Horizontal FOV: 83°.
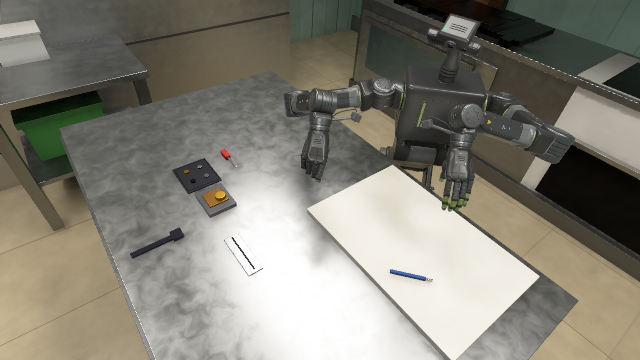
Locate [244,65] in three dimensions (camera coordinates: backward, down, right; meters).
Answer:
(-3.033, -0.953, -0.629)

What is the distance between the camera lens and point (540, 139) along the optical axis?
3.341 ft

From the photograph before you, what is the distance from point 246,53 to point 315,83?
0.974 m

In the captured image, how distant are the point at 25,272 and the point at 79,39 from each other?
4.575 feet

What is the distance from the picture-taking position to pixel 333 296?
3.385 ft

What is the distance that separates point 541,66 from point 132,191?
2.306 meters

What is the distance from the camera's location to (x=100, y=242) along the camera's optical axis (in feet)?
7.177

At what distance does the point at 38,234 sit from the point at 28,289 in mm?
394

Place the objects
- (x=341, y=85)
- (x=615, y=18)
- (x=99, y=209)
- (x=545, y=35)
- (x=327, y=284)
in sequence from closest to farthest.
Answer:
(x=327, y=284) → (x=99, y=209) → (x=545, y=35) → (x=615, y=18) → (x=341, y=85)

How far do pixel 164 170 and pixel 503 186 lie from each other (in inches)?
92.88

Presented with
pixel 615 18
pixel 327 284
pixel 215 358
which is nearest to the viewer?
pixel 215 358

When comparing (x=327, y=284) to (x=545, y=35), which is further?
(x=545, y=35)

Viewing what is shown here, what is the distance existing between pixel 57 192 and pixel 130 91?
2.760 ft

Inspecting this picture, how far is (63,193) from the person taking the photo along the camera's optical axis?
245.9 cm

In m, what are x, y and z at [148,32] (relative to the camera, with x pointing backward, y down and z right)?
(-2.439, -0.987, -1.148)

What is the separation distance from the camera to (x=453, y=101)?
1313 millimetres

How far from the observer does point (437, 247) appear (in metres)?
1.153

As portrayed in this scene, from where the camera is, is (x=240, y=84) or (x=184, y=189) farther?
(x=240, y=84)

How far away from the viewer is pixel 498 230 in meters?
2.439

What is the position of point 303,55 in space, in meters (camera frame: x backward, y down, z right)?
(-4.258, -1.455, -0.193)

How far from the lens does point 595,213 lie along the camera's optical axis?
226.9cm

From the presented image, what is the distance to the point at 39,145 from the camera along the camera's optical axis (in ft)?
6.868

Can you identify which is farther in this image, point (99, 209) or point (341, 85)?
point (341, 85)
